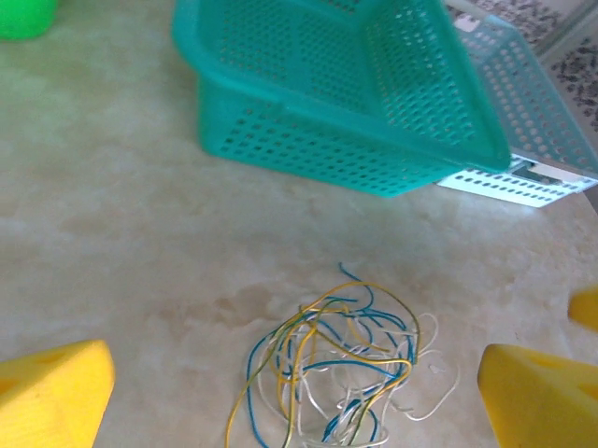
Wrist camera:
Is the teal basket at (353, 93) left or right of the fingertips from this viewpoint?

Right.

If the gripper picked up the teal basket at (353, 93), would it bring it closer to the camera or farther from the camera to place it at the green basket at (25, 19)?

Closer.

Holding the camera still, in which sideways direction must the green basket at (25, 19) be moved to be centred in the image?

Right.

